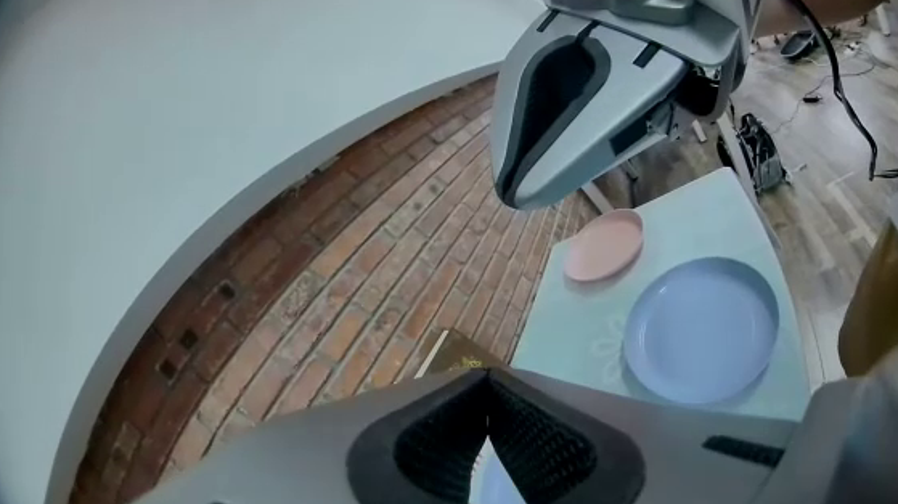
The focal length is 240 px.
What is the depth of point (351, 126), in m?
0.493
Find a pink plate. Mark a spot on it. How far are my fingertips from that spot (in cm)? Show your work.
Where the fingertips would meet: pixel (501, 365), depth ≈ 11.0 cm
Pink plate: pixel (604, 244), depth ≈ 68.9 cm
Ahead = object depth - fingertip depth = 68.9 - 11.0 = 57.9 cm
Right of the fingertips ≈ 35.3 cm
Down from the fingertips ≈ -7.8 cm
Straight-line distance = √(ahead² + right² + down²) = √(57.9² + 35.3² + (-7.8)²) = 68.3 cm
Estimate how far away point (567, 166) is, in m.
0.100
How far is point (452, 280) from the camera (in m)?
0.664
